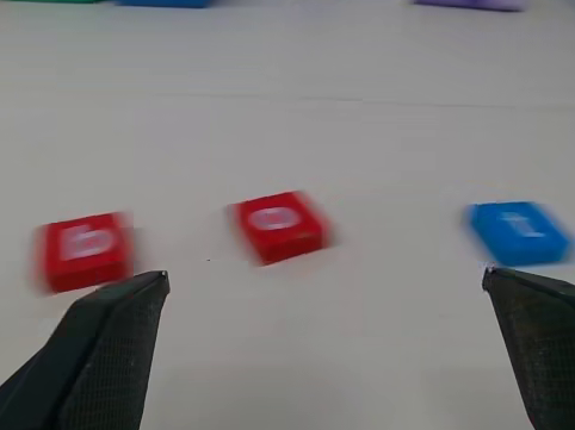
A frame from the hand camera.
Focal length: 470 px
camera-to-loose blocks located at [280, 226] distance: 0.194 m.
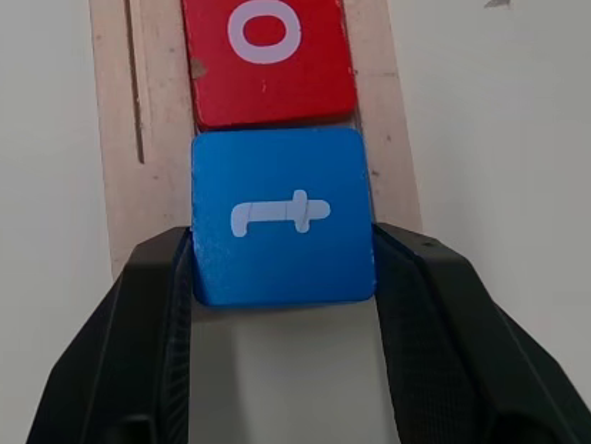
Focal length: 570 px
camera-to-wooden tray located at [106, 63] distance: 0.106 m.
